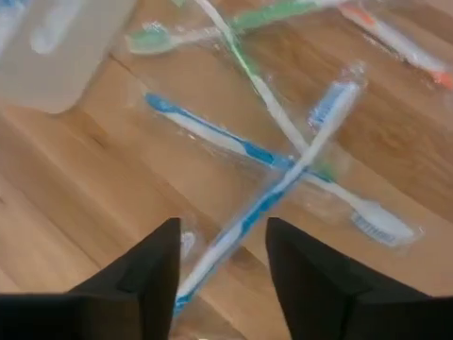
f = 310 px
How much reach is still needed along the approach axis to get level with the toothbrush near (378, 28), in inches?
4.5 inches

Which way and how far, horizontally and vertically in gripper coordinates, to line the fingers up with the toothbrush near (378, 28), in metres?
0.102 metres right; 0.076 metres up

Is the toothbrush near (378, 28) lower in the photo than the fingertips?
no

